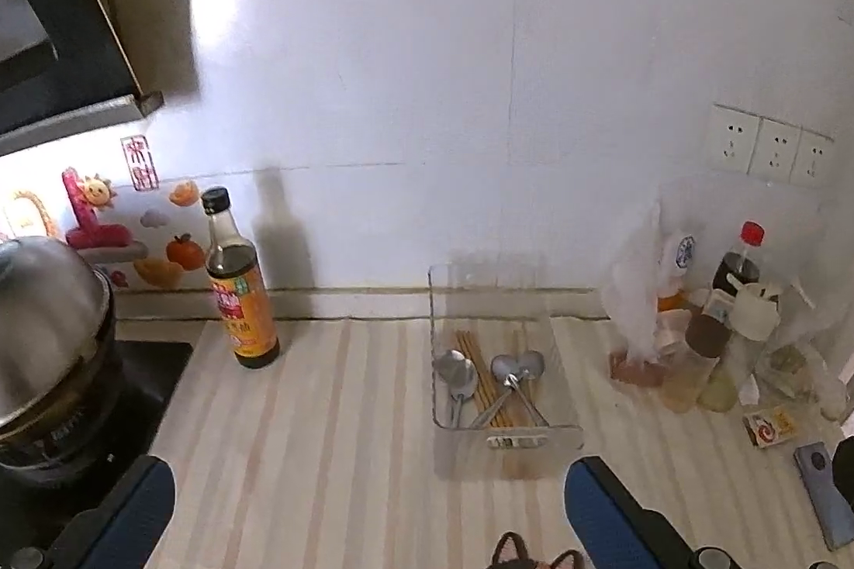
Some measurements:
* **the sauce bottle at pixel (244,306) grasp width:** 56 millimeters
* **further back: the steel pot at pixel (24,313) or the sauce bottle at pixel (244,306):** the sauce bottle
